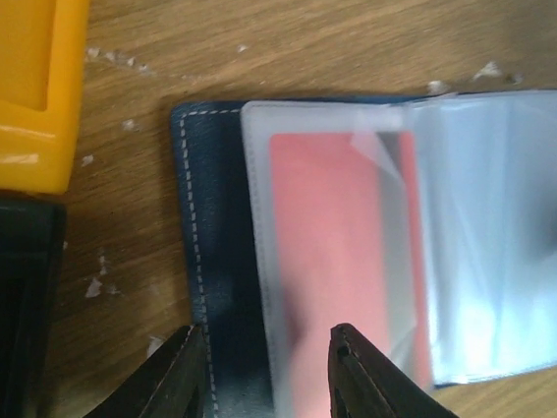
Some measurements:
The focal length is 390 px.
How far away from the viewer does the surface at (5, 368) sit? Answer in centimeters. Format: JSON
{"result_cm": 7}
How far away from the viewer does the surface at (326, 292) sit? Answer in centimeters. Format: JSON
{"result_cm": 12}
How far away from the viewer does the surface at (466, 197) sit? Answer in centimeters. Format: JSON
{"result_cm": 13}
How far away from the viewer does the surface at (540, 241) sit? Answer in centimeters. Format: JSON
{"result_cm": 14}
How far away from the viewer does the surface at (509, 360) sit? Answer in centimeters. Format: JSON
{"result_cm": 14}
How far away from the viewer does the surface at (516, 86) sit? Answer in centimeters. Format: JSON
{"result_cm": 15}
